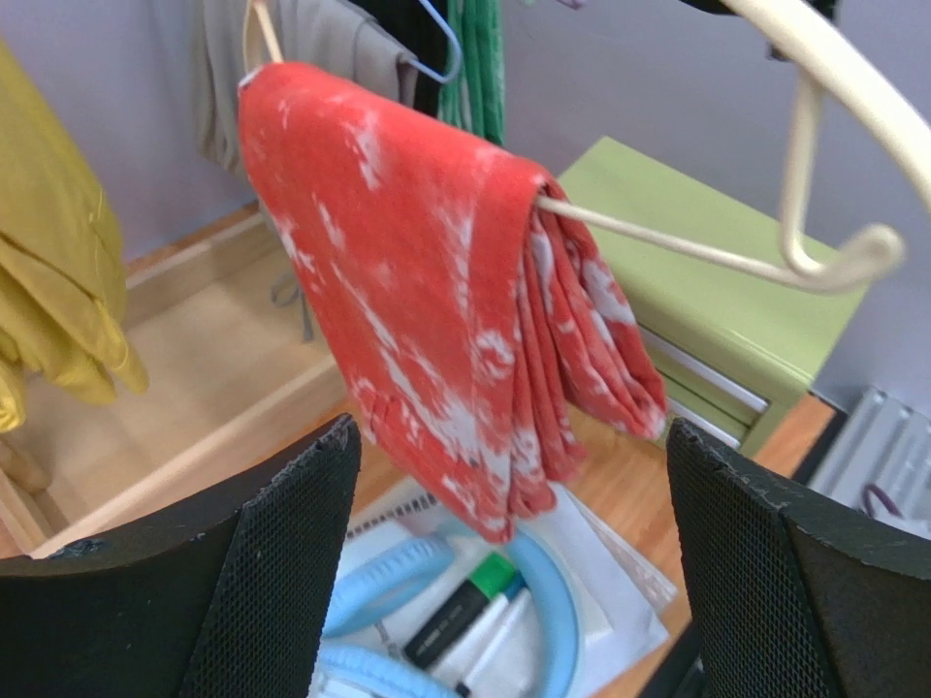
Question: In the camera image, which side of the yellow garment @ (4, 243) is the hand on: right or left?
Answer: right

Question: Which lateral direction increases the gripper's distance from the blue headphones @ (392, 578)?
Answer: right

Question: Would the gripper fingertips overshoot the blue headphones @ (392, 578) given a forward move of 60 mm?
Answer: No

